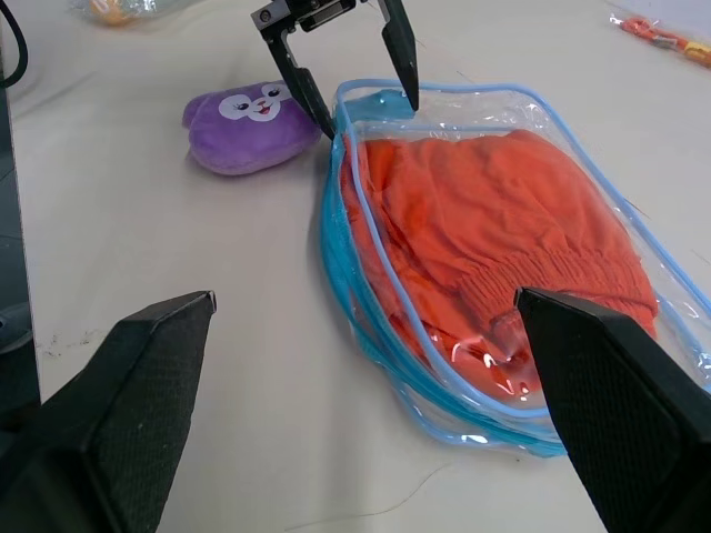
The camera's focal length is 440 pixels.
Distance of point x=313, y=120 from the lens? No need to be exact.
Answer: Approximately 11 inches.
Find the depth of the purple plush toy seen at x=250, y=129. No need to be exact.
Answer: Approximately 11 inches.
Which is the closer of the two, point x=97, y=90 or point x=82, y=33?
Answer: Point x=97, y=90.
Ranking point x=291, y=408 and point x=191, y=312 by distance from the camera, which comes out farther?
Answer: Point x=291, y=408.
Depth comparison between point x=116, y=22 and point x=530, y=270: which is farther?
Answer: Point x=116, y=22.
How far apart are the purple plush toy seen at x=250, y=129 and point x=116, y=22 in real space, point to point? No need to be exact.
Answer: Approximately 9 inches.
